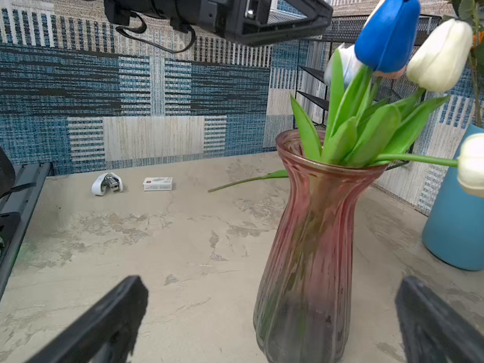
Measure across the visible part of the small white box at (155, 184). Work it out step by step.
Physical size ≈ 5.9 cm
Edges: (143, 184), (172, 184)
Size in the image = 172 − 143 = 29 px
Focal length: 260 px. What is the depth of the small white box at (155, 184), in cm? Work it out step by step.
Distance from the camera = focal length × physical size / size in the image = 260 × 5.9 / 29 = 52.9 cm
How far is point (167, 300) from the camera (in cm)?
32.7
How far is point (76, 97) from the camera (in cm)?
61.6
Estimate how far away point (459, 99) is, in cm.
56.1
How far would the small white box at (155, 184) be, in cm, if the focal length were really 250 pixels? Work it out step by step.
Distance from the camera = focal length × physical size / size in the image = 250 × 5.9 / 29 = 50.9 cm
